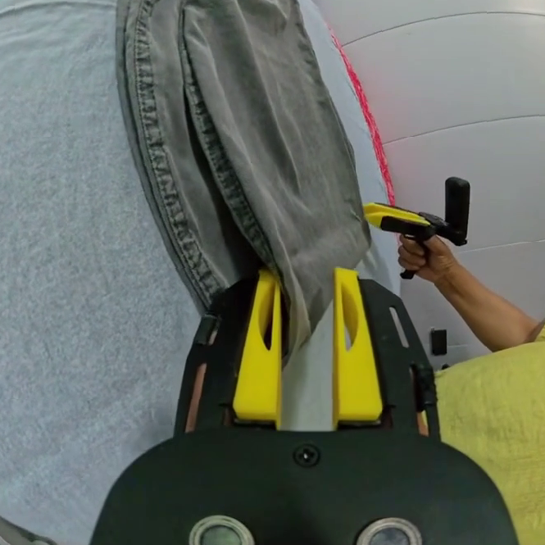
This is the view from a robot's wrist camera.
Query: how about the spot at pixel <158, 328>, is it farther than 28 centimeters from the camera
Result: No
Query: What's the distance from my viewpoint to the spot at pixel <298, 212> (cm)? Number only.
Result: 29.7
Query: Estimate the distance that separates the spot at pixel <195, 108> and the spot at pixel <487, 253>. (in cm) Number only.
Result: 171.5
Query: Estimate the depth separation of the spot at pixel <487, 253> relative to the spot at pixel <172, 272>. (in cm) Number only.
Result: 90.6
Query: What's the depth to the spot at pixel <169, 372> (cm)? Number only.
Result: 15.4
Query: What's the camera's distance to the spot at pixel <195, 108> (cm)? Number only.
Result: 15.9
